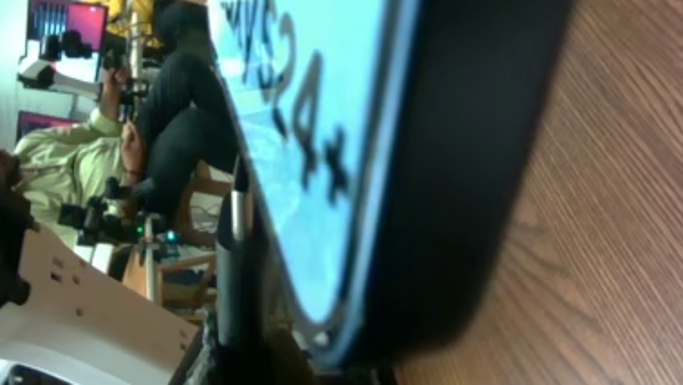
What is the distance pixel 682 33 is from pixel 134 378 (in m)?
0.35

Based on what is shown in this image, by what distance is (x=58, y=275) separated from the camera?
0.31 m

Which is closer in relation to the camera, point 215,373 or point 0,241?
point 215,373

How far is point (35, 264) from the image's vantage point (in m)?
0.30

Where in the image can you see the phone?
(449, 35)

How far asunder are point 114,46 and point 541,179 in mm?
2878

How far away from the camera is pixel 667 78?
0.32m

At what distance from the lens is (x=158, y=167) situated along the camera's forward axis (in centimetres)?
198.6

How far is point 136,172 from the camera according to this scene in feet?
6.64

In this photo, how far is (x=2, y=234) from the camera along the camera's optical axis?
0.29 meters

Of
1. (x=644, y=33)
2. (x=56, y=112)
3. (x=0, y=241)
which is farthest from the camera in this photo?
(x=56, y=112)

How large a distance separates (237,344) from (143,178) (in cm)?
205.6

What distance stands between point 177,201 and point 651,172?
185.1cm

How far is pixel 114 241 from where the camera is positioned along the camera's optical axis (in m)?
1.89

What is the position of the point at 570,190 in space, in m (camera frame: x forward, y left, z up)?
(0.373, -0.135, 0.002)

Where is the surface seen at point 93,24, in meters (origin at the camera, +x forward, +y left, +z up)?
(2.999, 1.355, 0.915)

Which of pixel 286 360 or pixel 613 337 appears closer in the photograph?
pixel 286 360

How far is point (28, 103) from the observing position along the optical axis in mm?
3316
